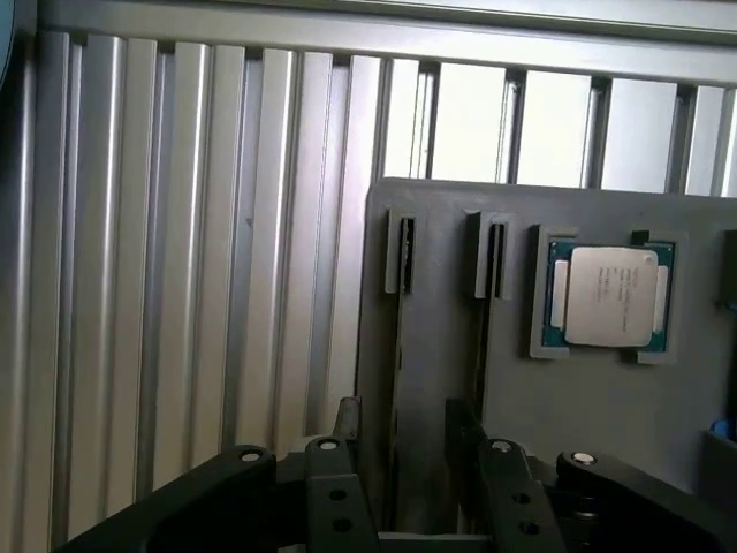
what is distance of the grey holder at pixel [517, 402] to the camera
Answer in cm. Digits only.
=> 20.7
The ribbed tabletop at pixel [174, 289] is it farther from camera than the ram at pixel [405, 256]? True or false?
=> true
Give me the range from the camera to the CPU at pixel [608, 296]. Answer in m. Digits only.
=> 0.191
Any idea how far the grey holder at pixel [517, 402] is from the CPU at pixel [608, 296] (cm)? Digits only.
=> 6.2
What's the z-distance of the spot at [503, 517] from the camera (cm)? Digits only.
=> 7.7
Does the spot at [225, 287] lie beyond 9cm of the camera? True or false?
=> true
